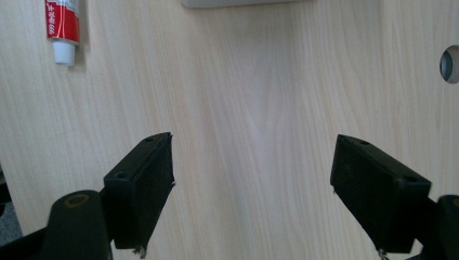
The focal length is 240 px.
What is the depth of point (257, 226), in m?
0.267
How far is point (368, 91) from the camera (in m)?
0.282
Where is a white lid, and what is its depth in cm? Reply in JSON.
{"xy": [63, 47], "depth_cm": 18.6}
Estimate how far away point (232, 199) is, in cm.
25.5
